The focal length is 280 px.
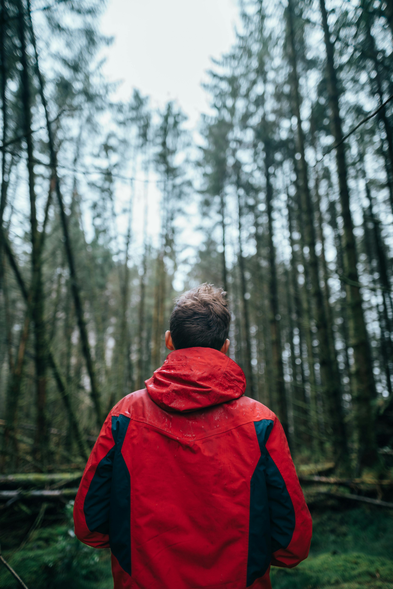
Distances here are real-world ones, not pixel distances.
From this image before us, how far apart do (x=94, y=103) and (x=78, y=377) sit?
7.11 m

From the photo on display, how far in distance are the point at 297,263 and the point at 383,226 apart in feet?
11.3

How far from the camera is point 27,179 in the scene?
3812mm

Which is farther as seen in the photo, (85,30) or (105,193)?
(105,193)

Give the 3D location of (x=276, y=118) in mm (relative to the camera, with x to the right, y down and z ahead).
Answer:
(2241, -4900, 7672)

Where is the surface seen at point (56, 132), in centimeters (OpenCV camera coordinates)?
(-292, -339, 577)

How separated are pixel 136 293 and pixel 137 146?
415 inches

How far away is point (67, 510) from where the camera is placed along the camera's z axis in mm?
2982

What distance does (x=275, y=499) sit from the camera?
1.16 metres

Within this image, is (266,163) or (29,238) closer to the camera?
(29,238)

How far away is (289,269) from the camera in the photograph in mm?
13070

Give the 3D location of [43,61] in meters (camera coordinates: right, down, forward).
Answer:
(-2.19, -3.34, 3.95)

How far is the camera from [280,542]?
45.6 inches

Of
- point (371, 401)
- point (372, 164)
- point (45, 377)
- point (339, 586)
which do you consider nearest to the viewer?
point (339, 586)

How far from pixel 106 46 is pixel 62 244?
4189mm

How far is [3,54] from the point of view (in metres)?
2.98

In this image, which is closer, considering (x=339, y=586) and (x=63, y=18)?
(x=339, y=586)

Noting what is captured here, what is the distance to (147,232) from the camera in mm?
11289

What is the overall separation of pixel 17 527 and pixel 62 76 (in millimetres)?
7229

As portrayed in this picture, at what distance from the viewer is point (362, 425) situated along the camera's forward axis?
4117 mm

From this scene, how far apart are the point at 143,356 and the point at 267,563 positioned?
736 inches

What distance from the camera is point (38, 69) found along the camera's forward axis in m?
2.70

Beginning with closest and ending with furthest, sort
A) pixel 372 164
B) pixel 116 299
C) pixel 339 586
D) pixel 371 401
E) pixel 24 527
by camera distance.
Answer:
pixel 339 586 < pixel 24 527 < pixel 371 401 < pixel 372 164 < pixel 116 299
